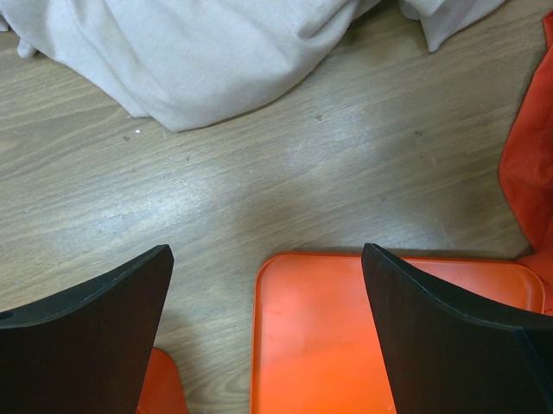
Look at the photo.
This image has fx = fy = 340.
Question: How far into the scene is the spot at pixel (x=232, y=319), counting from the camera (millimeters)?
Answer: In camera coordinates, the spot at pixel (x=232, y=319) has a depth of 234 mm.

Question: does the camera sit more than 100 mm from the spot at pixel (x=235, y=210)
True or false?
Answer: True

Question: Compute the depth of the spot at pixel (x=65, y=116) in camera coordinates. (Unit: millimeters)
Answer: Measured from the camera, the spot at pixel (x=65, y=116) is 225 mm away.

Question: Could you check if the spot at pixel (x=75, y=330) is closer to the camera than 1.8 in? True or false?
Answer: False

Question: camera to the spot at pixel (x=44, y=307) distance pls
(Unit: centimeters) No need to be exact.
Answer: The distance from the camera to the spot at pixel (x=44, y=307) is 8 cm.

